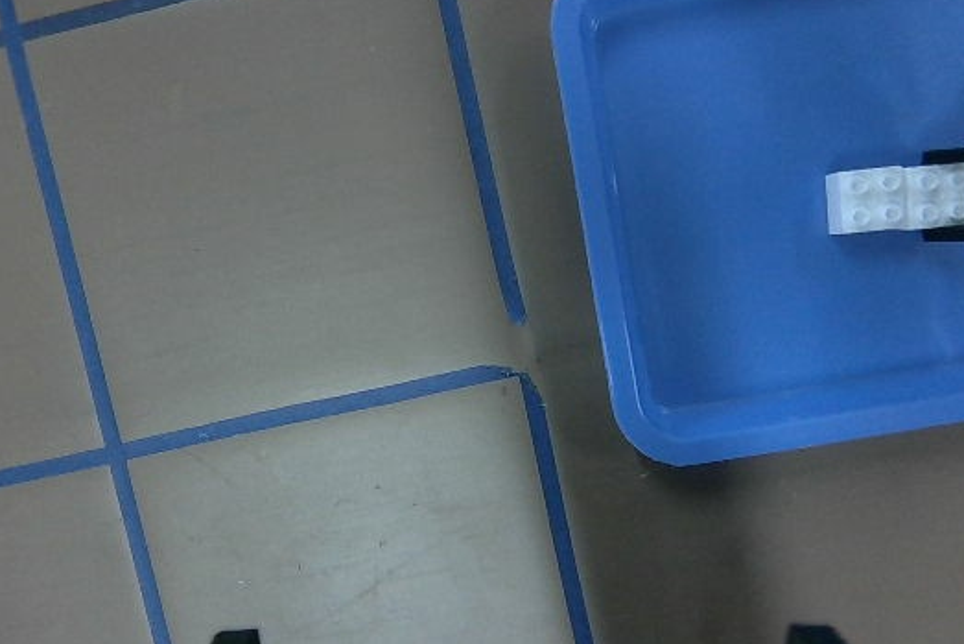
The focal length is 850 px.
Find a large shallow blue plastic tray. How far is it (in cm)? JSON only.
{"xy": [749, 59], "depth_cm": 45.4}
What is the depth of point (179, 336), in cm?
48.1
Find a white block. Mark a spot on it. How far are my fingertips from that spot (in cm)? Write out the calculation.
Where the fingertips would meet: at (528, 636), depth ≈ 16.0 cm
White block: at (905, 198), depth ≈ 43.7 cm
Ahead = object depth - fingertip depth = 43.7 - 16.0 = 27.7 cm
Right of the fingertips ≈ 21.4 cm
Down from the fingertips ≈ -12.3 cm
Straight-line distance = sqrt(ahead^2 + right^2 + down^2) = sqrt(27.7^2 + 21.4^2 + (-12.3)^2) = 37.1 cm
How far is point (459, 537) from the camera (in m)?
0.48
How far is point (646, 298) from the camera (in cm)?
46.7
